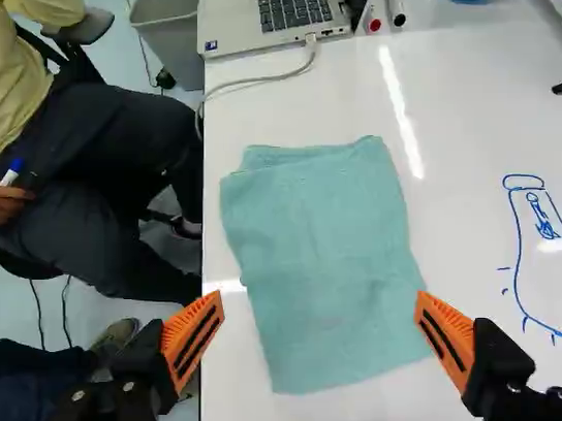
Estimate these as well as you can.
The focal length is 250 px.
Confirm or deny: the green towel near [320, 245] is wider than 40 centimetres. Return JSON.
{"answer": false}

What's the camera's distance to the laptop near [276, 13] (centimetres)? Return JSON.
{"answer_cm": 36.1}

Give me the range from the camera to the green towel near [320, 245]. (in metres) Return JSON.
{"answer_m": 0.240}

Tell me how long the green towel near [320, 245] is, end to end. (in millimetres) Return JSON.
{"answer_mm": 243}

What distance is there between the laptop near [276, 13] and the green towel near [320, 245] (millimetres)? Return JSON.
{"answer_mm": 370}

